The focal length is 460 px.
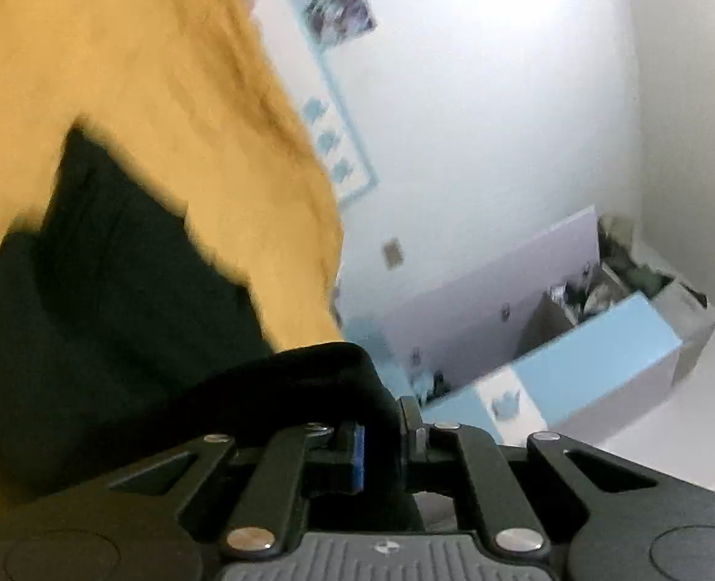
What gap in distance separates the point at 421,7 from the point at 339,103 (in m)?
0.631

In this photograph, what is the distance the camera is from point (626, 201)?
9.178ft

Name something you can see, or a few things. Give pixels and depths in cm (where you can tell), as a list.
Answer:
- black garment (127, 306)
- white wall (506, 73): 213.2 cm
- blue shelves (586, 361): 199.5 cm
- yellow bedspread (47, 73): 32.3 cm

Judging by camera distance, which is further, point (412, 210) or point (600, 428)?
point (412, 210)

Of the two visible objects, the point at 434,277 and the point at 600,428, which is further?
the point at 434,277

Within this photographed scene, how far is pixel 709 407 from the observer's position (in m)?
2.039

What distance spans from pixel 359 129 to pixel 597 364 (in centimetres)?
162.9

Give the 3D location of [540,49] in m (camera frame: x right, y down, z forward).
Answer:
(0.963, -1.308, 2.082)

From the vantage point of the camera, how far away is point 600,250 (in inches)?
97.28

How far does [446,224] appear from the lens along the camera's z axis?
2.573m

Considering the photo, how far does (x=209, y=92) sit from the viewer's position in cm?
121.1

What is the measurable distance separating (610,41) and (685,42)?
0.502m

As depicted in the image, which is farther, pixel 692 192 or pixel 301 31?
pixel 692 192

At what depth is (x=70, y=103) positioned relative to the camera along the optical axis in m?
0.363

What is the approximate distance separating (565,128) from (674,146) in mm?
736

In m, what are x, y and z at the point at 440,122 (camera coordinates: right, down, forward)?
(0.421, -0.866, 2.227)

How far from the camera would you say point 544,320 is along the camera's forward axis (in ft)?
8.338

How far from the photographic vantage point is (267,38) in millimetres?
1770
